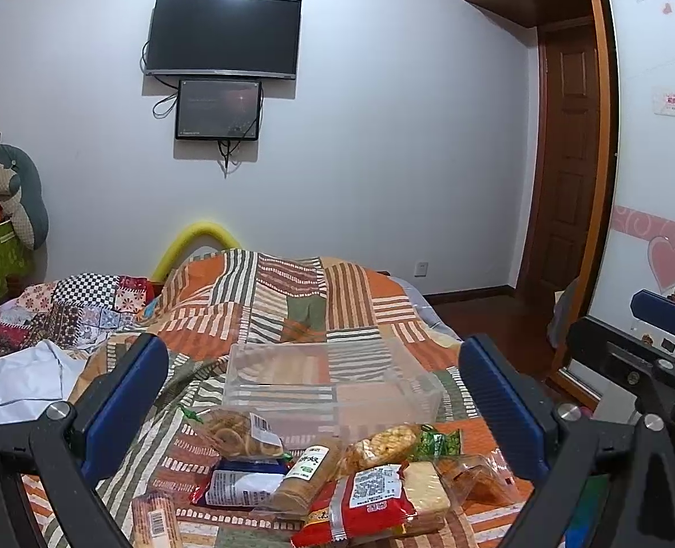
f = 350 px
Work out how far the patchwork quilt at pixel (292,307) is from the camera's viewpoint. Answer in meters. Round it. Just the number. 0.8
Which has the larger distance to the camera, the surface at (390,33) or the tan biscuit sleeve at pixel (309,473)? surface at (390,33)
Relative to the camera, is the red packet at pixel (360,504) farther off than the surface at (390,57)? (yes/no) no
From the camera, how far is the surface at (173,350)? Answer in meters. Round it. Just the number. 0.5
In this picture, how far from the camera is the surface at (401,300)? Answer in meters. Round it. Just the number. 0.9
